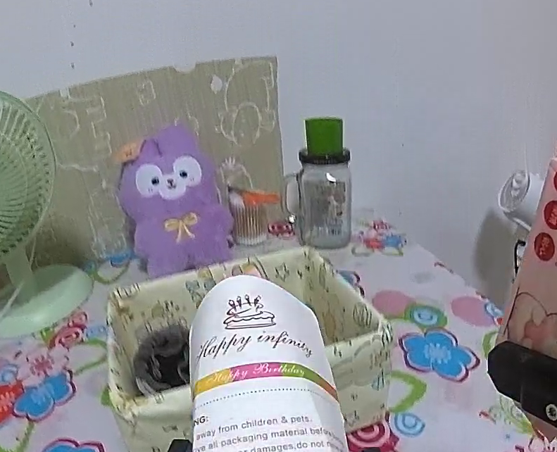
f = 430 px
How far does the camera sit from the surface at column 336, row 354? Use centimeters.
I'd say 27.2 cm.
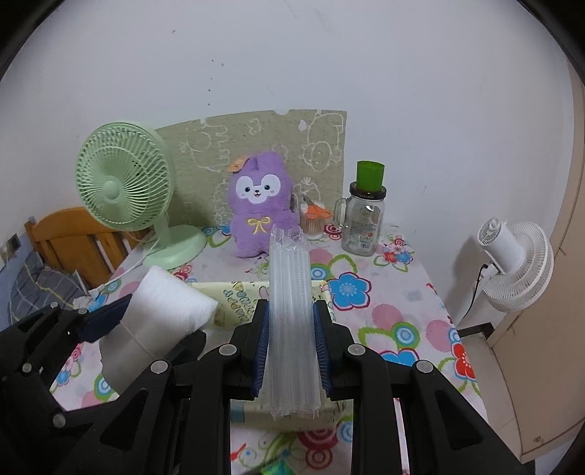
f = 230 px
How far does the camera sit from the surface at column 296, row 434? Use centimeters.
I'd say 19.1 cm.
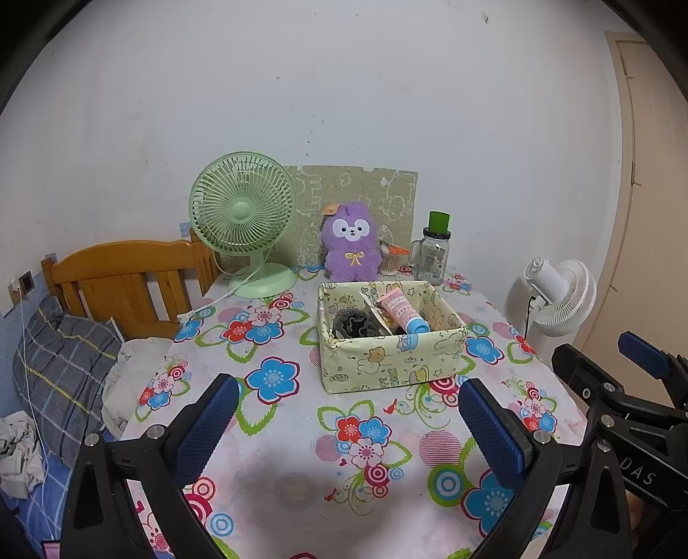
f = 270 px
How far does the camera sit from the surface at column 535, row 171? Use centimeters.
I'd say 66.0 cm.
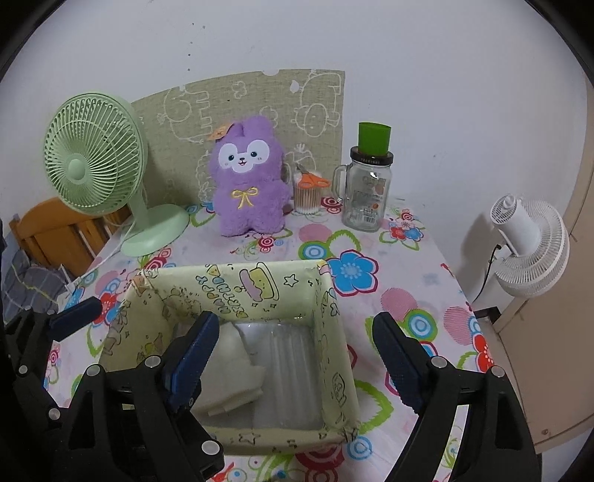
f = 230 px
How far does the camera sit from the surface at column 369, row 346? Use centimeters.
I'd say 23.8 cm.
